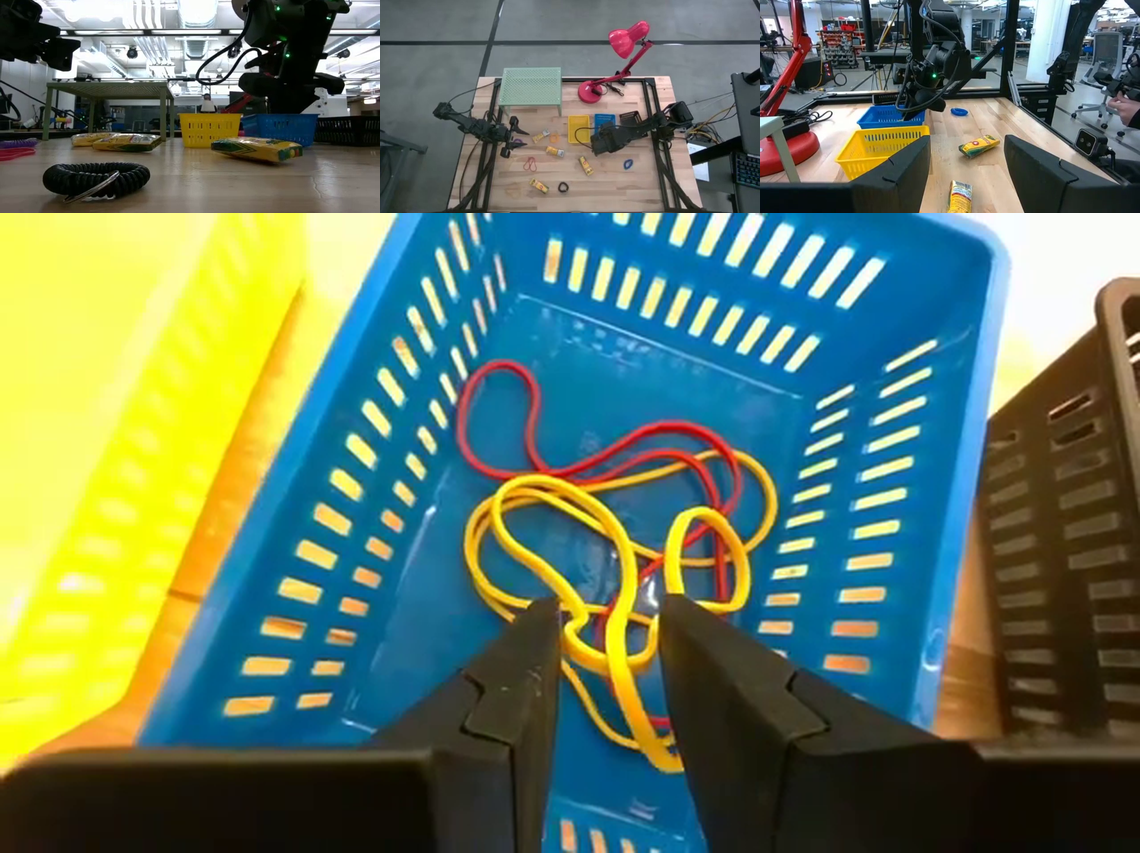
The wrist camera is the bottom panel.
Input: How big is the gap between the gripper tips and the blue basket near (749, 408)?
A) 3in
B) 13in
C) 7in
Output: A) 3in
